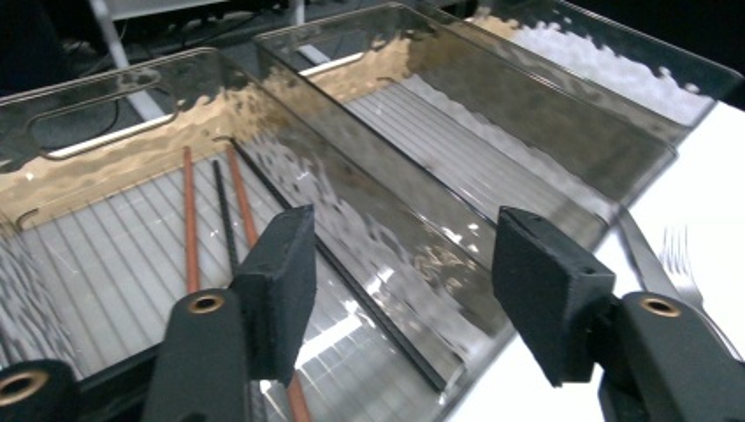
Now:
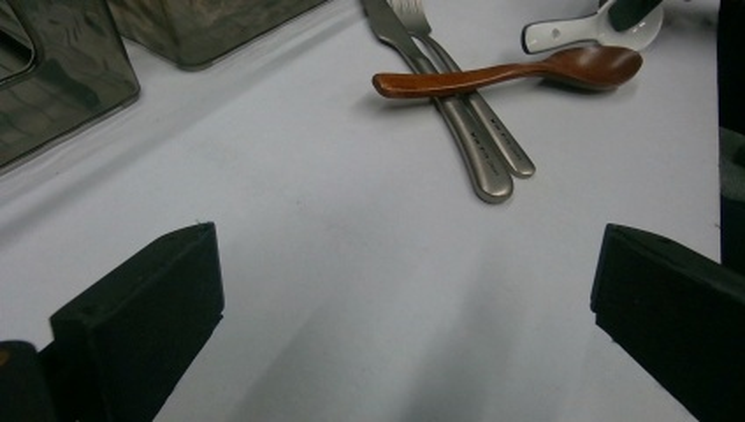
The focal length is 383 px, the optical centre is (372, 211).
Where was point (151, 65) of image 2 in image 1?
[462, 325]
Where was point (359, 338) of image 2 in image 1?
out of view
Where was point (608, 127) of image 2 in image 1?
out of view
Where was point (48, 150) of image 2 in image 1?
out of view
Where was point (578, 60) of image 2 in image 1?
out of view
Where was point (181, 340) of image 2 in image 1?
on the gripper
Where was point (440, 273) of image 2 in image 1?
out of view
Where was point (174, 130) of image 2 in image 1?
out of view
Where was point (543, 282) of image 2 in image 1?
out of view
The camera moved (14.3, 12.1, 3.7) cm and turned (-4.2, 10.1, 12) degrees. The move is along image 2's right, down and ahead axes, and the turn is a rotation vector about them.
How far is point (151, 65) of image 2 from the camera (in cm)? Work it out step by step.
In image 1: (462, 325)
Lens distortion: small
Corrected for the turn = (462, 325) rotated by (4.2, -10.1, -12) degrees = (410, 279)
Shift in x = 410 − 151 = 259 px
Pixels from centre = 410 − 372 = 38 px
Depth = (focal length × move right − pixels from centre × move ahead) ÷ shift = (383 × 14.3 − 38 × 3.7) ÷ 259 = (5476.9 − 140.6) ÷ 259 = 5336.3 ÷ 259 = 20.6 cm
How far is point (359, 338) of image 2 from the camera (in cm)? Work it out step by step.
In image 1: out of view, so can't triangulate
Estimated depth ≈ 12.7 cm
